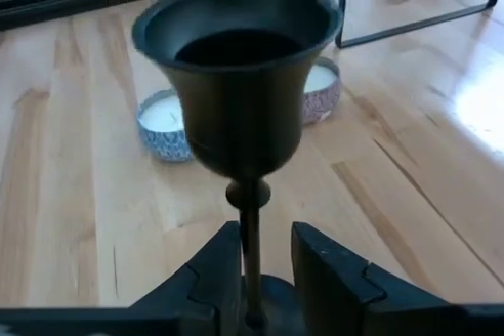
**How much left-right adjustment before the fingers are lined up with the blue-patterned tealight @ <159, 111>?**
7.5 centimeters left

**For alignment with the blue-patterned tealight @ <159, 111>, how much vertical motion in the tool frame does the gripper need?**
1.7 centimeters up

